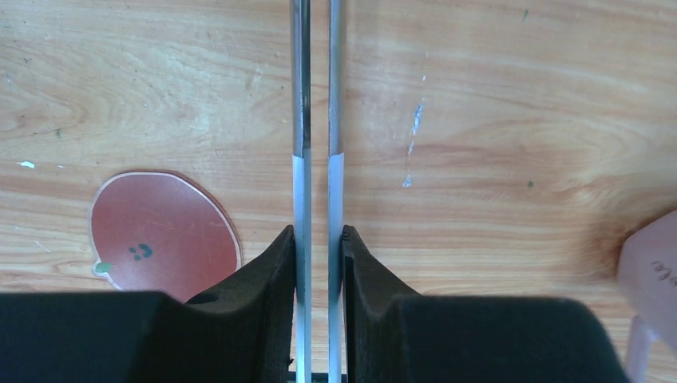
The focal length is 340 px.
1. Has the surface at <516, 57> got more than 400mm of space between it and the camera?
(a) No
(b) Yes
(a) No
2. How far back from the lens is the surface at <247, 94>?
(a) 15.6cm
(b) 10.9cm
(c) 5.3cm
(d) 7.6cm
(a) 15.6cm
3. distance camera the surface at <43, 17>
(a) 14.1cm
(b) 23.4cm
(a) 14.1cm
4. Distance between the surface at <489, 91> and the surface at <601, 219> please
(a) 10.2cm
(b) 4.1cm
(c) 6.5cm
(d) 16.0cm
(a) 10.2cm
